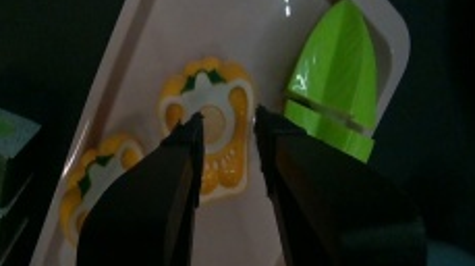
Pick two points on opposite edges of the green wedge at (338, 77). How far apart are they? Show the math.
Physical size ≈ 4.2 cm
Edge pixels: (292, 71), (377, 83)
Apparent size = √((377 - 292)² + (83 - 71)²) = 86 px
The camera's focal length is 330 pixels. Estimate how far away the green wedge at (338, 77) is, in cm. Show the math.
Depth = focal length × physical size / apparent size = 330 × 4.2 / 86 = 16.1 cm
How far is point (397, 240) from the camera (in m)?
0.071
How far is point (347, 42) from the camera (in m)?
0.164
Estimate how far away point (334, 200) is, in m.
0.077
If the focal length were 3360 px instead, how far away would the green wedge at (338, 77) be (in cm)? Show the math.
Depth = focal length × physical size / apparent size = 3360 × 4.2 / 86 = 164.1 cm
